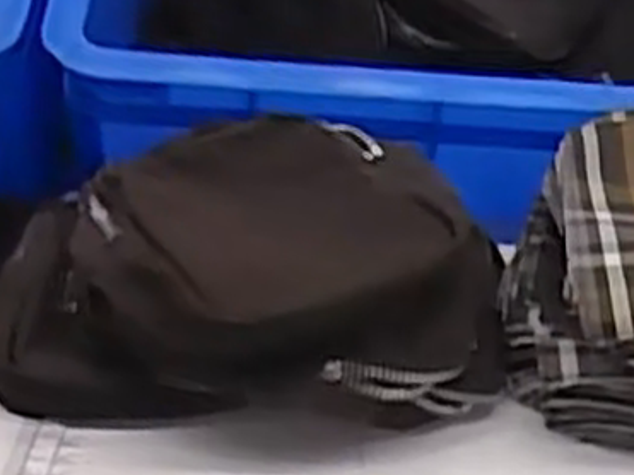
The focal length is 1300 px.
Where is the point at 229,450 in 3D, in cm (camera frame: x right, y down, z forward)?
(-3.0, 7.5, 47.6)

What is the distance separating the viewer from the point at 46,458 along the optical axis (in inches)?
18.54

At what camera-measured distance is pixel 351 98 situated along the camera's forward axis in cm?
61.4

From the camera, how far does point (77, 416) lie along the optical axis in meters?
0.49

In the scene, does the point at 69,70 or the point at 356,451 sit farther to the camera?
the point at 69,70

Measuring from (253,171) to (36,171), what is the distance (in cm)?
15.6

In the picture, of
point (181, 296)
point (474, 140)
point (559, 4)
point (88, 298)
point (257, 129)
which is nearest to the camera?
point (181, 296)

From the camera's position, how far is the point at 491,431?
49.4 centimetres

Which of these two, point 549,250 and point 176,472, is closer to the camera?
point 176,472

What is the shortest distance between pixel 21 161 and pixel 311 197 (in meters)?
0.19

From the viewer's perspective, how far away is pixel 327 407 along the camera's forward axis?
475mm

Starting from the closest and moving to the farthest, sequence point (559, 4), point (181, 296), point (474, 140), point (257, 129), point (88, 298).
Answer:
point (181, 296) < point (88, 298) < point (257, 129) < point (474, 140) < point (559, 4)

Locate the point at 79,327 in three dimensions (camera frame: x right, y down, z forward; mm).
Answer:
(-87, 33, 508)

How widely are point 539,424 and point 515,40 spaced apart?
1.049 ft

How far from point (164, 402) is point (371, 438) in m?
0.07

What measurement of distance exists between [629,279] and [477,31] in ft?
1.01

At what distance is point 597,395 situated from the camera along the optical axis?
48.8 cm

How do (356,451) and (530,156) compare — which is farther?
(530,156)

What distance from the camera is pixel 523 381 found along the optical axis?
0.51 meters

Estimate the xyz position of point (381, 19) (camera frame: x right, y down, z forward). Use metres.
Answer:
(0.038, -0.129, 0.768)

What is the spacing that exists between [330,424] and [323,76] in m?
0.19

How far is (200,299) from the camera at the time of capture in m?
0.46

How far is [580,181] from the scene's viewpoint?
53.1 cm
